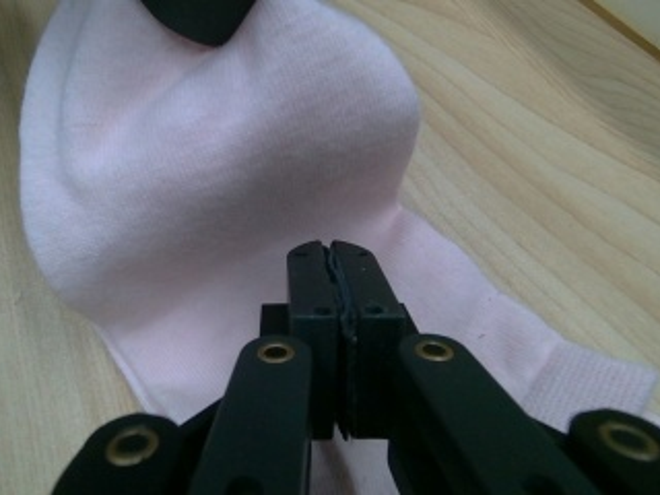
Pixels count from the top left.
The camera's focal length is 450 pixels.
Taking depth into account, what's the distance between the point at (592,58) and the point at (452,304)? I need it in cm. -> roughly 12 centimeters
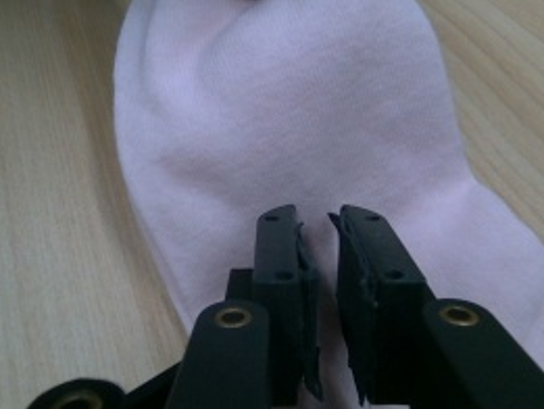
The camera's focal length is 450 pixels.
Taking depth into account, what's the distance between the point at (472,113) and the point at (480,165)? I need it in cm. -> roughly 2 centimeters
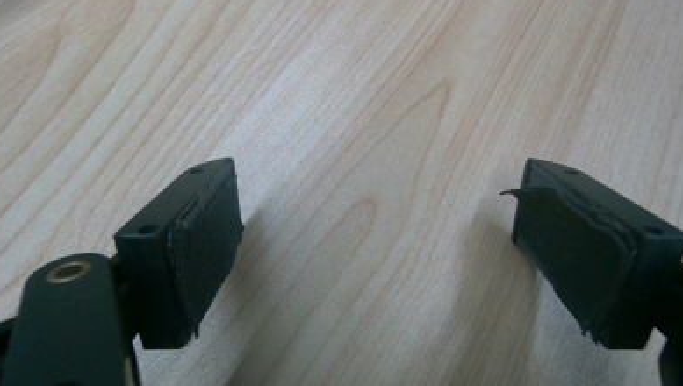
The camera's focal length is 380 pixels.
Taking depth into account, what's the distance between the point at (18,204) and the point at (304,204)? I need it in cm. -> roughly 8 centimeters
